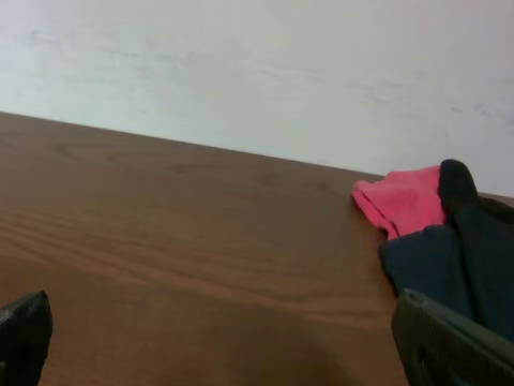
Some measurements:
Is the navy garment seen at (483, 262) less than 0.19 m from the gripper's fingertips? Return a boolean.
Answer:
false
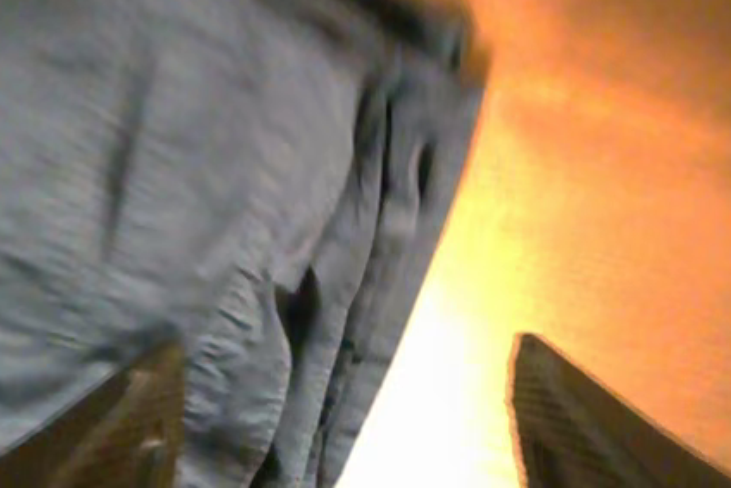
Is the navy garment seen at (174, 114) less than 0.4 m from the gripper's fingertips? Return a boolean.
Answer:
true
